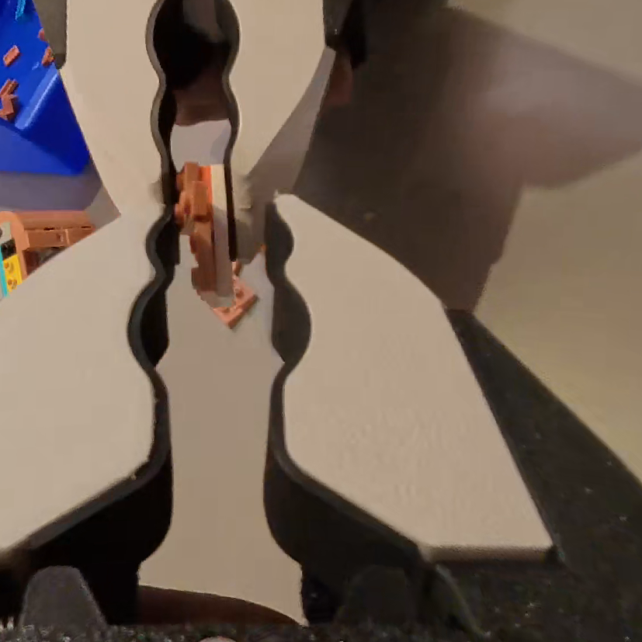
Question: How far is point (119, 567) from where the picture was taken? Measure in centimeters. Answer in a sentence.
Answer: The camera sees point (119, 567) at a depth of 7.5 centimeters.

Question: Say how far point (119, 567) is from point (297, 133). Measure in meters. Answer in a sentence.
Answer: Taking depth into account, point (119, 567) and point (297, 133) are 0.105 meters apart.

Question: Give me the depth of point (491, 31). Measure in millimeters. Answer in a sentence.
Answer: Point (491, 31) sits 247 millimeters from the camera.

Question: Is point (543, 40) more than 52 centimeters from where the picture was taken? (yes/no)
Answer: No.

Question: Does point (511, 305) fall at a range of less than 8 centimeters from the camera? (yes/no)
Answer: No.

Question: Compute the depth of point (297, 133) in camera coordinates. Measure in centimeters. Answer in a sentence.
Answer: From the lens, point (297, 133) is about 14.7 centimeters away.

